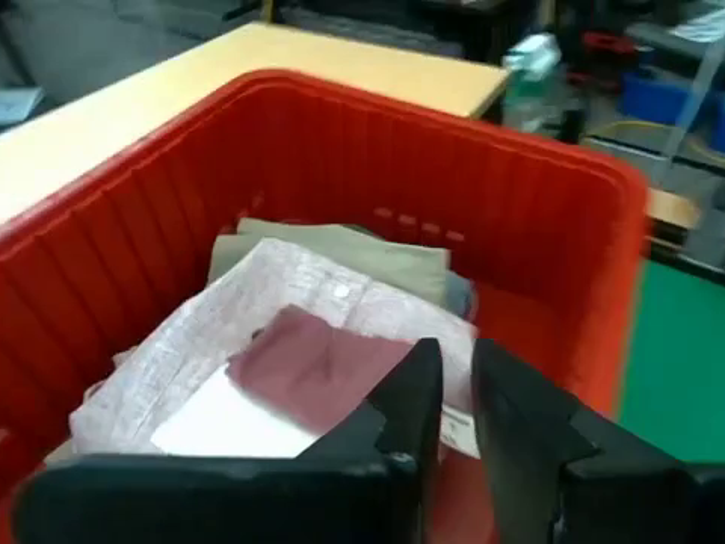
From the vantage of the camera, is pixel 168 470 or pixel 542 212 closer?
pixel 168 470

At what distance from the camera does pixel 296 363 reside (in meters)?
0.33

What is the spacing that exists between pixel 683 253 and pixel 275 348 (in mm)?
569

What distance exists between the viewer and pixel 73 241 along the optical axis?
0.41 meters

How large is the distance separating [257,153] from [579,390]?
445mm

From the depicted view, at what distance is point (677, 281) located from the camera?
23.86 inches

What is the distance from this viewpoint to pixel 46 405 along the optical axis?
433 mm

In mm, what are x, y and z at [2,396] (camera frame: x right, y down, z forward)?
(-278, 97, 397)

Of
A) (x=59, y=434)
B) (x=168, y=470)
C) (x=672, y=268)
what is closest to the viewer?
(x=168, y=470)

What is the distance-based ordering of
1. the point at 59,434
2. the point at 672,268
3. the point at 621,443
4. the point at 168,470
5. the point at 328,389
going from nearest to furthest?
the point at 168,470, the point at 621,443, the point at 328,389, the point at 59,434, the point at 672,268

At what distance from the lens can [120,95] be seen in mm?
890

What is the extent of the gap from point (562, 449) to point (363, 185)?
54.6 cm

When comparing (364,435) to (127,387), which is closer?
(364,435)

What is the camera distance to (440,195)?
546 millimetres

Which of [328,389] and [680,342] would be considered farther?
[680,342]

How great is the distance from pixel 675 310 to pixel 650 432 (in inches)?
7.27

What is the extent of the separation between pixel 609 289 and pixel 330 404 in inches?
8.53

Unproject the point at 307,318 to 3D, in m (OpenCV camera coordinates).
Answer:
(-0.041, 0.035, 0.372)

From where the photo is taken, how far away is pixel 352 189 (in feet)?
1.97

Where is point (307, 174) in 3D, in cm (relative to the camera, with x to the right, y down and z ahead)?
(-6.7, -12.1, 61.8)

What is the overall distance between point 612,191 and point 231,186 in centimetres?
39.9

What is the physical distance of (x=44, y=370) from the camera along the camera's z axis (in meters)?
0.42

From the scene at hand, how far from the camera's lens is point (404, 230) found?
59.8 cm
